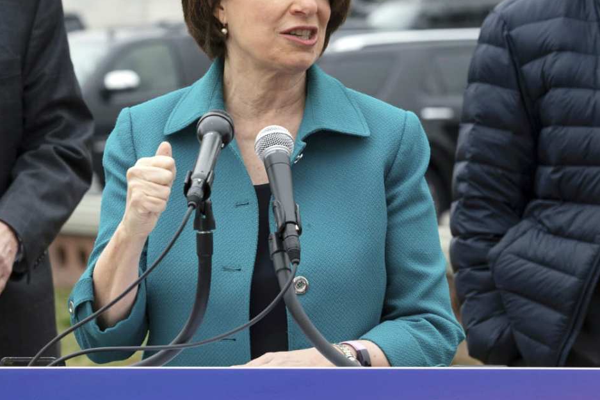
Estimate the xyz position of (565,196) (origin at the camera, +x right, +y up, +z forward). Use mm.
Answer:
(637, 9, 8842)

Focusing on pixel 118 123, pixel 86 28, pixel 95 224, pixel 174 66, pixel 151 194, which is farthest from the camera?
pixel 86 28

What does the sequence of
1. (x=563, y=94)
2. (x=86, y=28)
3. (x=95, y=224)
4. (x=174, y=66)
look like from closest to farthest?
(x=563, y=94) < (x=95, y=224) < (x=174, y=66) < (x=86, y=28)

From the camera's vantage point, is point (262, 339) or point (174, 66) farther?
point (174, 66)

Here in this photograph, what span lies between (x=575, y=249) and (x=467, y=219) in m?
0.55

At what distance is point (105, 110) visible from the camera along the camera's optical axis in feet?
105

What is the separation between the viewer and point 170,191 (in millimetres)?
6791

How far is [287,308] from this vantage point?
20.8 feet

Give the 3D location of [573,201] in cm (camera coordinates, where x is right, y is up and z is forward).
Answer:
(65, 0, 880)

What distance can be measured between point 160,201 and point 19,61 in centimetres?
265

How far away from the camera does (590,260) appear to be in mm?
8641

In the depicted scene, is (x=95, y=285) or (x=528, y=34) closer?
(x=95, y=285)

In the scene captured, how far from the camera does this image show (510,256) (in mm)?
8991

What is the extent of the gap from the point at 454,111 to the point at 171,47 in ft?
14.8

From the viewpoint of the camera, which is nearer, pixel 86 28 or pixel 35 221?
pixel 35 221

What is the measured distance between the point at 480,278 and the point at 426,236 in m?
1.97

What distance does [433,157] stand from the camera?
2929 centimetres

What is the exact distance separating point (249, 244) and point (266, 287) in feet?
0.29

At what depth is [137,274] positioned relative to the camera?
6.83 meters

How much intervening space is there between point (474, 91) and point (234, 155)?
2137mm

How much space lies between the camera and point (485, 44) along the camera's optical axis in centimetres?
915

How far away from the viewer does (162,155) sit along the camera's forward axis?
641cm

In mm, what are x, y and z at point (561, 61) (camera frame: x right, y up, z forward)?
(628, 334, 8863)
